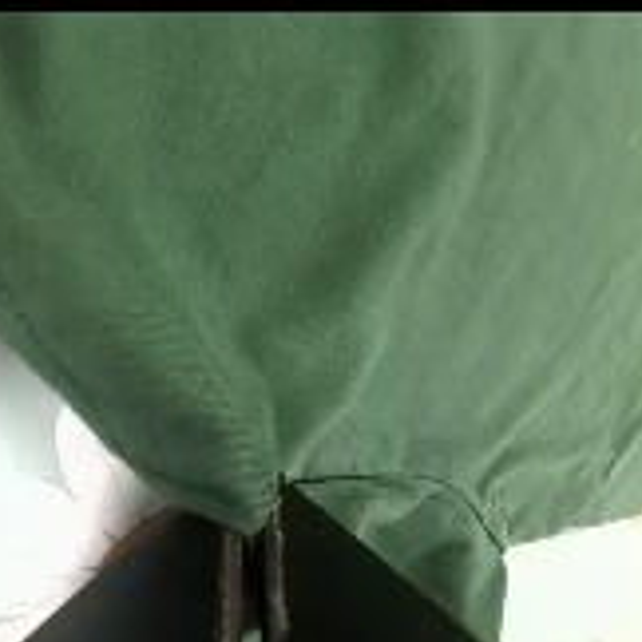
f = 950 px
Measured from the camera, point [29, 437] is 17.8 cm away.
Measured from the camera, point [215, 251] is 19.2 cm away.
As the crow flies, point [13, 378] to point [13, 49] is 5.9 cm.
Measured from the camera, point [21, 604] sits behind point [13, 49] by 5.2 cm.
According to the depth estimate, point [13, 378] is 17.0 cm from the camera.
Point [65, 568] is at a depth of 20.0 cm.
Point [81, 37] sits 15.2 cm from the camera.
